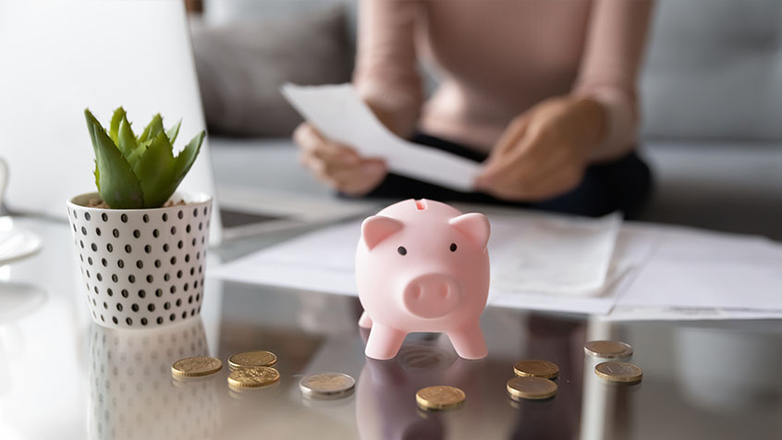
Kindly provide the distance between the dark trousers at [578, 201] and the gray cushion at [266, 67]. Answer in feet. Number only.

2.3

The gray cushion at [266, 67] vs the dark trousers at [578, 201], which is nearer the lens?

dark trousers

